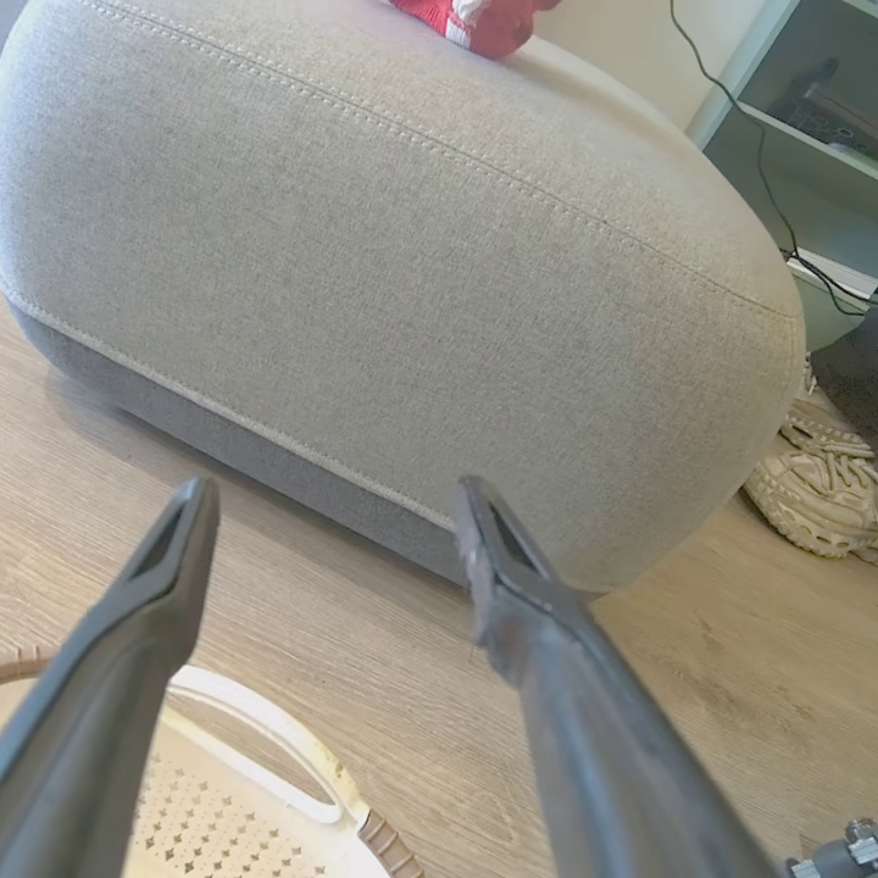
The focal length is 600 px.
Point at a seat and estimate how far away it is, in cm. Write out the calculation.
Position in the image: (372, 245)
Opposite edges: (2, 55), (762, 448)
Size in the image = √((762 − 2)² + (448 − 55)²) = 856 px
True size ≈ 53.3 cm
Depth = focal length × true size ÷ size in the image = 600 × 53.3 ÷ 856 = 37.4 cm
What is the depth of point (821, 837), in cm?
47.7
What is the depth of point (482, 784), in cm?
41.7
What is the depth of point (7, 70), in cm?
37.6
